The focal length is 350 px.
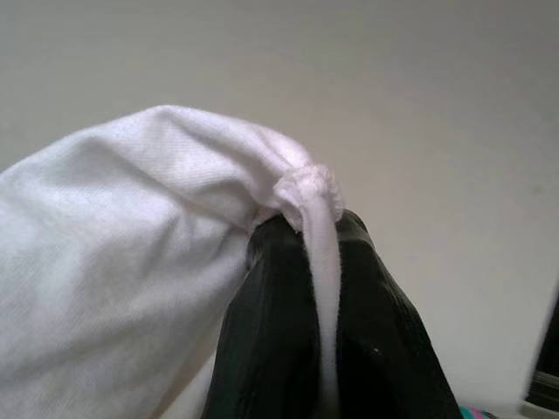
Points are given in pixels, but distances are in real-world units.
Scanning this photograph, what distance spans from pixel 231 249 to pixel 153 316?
25 millimetres

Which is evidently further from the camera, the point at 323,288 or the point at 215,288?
the point at 215,288

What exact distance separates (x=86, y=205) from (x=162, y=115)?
2.7 centimetres

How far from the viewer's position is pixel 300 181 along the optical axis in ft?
0.236

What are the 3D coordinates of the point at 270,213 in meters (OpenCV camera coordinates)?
(-0.002, 0.002, 0.076)

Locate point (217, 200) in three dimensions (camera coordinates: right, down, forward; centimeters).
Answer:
(-1.5, -0.1, 8.4)

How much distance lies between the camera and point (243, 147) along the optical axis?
0.258 feet

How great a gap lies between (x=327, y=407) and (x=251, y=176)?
0.158ft

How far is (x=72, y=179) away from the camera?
8.1cm

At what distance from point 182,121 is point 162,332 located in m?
0.048

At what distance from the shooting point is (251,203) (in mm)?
84

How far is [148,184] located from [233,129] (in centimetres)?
2.4

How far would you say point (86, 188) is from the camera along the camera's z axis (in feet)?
0.268

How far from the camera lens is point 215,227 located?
0.294 feet

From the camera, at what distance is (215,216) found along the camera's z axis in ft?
0.292

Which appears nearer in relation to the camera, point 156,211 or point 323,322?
point 323,322

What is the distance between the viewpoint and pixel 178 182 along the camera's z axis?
81 mm

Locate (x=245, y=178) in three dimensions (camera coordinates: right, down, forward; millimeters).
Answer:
(-8, -6, 82)

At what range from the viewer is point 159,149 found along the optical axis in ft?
0.261
